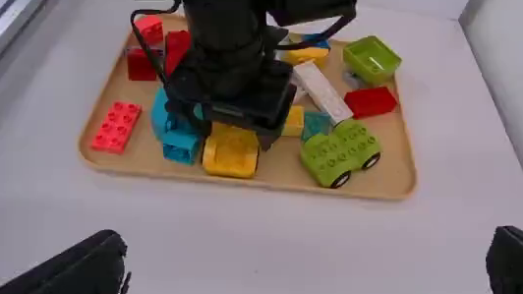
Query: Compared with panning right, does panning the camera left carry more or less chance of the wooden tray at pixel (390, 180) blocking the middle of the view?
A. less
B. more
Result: A
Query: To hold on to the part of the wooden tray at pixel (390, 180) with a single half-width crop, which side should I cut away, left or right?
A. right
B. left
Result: B
